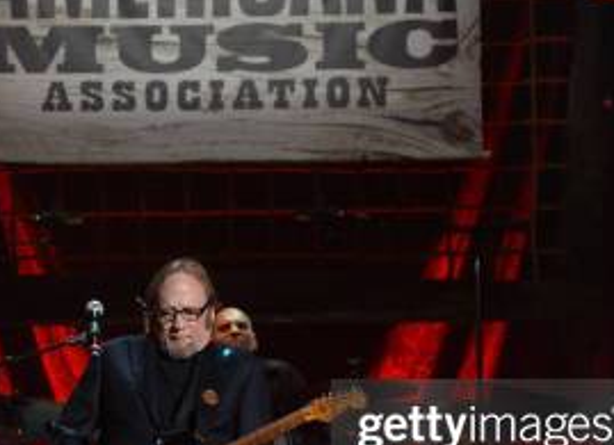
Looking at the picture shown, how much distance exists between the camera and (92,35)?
2045cm

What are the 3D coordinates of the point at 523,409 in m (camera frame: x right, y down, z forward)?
(0.91, 0.79, 19.21)

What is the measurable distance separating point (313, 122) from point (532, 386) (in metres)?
1.69

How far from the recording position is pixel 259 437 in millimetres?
14249

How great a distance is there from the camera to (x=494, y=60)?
21.5 m

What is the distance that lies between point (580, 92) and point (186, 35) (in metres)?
1.82

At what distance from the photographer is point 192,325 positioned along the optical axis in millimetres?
14271

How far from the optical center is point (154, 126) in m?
20.4

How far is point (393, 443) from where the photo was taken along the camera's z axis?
19609mm

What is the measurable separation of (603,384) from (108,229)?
2.93 meters

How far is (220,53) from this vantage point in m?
20.5

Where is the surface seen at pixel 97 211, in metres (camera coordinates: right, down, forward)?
(-0.99, -0.05, 21.52)

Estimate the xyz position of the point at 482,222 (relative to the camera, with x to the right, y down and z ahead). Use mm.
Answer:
(822, 0, 21409)

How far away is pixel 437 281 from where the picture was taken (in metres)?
20.6

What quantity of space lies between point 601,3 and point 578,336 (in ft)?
4.97

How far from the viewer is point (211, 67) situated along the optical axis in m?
20.5

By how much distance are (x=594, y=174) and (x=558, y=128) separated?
2.96ft

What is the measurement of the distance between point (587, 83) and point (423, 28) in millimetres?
896
